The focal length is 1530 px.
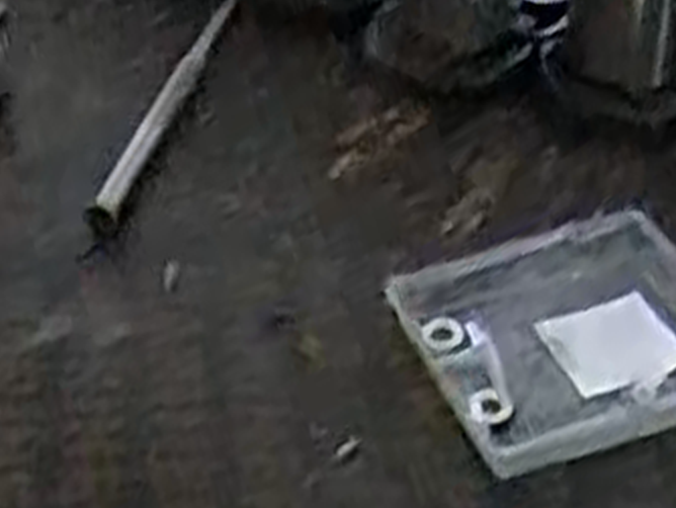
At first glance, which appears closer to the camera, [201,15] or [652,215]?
[652,215]

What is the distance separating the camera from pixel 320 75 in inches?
44.54

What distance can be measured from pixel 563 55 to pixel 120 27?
0.333 m

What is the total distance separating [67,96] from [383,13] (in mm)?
247

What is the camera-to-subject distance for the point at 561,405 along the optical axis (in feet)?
2.763

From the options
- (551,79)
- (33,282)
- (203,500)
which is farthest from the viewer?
(551,79)

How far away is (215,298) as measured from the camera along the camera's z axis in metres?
0.925

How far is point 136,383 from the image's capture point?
875mm

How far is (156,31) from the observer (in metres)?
1.148

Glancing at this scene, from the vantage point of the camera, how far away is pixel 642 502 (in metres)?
0.788

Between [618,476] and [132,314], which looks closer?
[618,476]

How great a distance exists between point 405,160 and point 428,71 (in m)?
0.127

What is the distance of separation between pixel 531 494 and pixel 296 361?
6.27 inches

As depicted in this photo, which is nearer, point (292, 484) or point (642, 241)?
point (292, 484)

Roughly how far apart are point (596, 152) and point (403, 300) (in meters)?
0.203

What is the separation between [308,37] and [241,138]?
154 mm

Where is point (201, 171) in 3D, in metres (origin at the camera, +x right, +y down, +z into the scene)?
(-0.091, -0.055, 1.016)

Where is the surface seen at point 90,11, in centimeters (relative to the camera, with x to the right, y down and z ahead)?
(-19.1, -18.7, 116.7)

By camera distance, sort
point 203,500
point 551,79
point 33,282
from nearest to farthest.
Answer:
1. point 203,500
2. point 33,282
3. point 551,79

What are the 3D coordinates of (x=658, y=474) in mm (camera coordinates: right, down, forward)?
(165, 113, 804)

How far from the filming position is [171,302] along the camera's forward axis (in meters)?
0.921

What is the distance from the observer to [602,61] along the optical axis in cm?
104.0

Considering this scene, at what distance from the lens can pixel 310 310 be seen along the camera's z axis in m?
0.919
